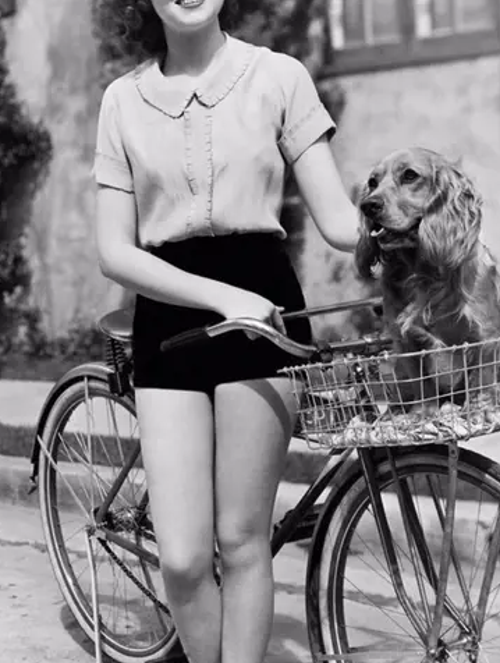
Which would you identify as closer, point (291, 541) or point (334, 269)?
point (291, 541)

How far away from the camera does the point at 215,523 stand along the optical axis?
2609 mm

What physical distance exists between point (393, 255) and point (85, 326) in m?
6.00

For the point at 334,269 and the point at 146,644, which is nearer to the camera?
the point at 146,644

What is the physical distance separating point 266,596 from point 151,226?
2.91 feet

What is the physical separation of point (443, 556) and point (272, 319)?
0.60 m

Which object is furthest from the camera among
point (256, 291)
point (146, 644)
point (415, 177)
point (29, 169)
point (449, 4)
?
point (29, 169)

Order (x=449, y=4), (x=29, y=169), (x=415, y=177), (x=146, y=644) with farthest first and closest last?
1. (x=29, y=169)
2. (x=449, y=4)
3. (x=146, y=644)
4. (x=415, y=177)

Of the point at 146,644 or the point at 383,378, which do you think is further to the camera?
the point at 146,644

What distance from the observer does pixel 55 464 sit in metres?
3.50

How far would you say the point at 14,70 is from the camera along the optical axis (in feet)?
28.7

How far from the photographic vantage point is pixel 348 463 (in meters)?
2.51

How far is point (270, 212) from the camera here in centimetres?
256

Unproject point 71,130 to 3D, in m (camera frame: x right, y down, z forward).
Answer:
(-1.32, -1.49, 8.44)

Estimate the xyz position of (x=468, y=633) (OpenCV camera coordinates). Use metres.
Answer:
(0.45, 0.62, 2.33)

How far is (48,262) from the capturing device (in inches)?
336

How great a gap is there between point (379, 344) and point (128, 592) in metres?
1.48

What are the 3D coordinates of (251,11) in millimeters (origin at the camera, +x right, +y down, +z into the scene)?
(9, -1974, 7038)

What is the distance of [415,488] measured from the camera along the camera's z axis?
247 centimetres

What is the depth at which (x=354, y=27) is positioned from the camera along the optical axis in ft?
23.0

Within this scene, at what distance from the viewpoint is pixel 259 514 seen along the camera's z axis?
8.38 ft

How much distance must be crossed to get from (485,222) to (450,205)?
4.50 meters

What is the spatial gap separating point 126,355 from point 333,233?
0.85 meters
